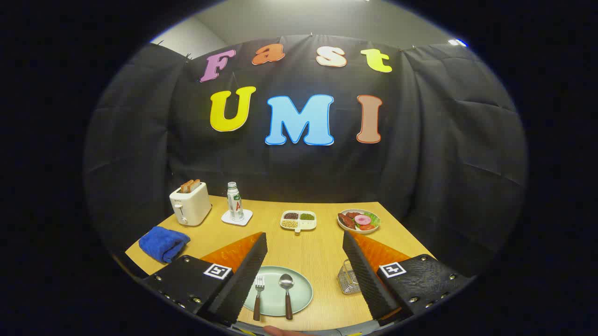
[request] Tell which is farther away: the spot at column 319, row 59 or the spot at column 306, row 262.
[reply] Out of the spot at column 319, row 59 and the spot at column 306, row 262, the one further from the camera is the spot at column 319, row 59.
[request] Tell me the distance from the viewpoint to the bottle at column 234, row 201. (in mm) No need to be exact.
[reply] The depth of the bottle at column 234, row 201 is 616 mm.
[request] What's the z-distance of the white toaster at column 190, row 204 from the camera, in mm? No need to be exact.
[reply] The image puts the white toaster at column 190, row 204 at a depth of 522 mm.
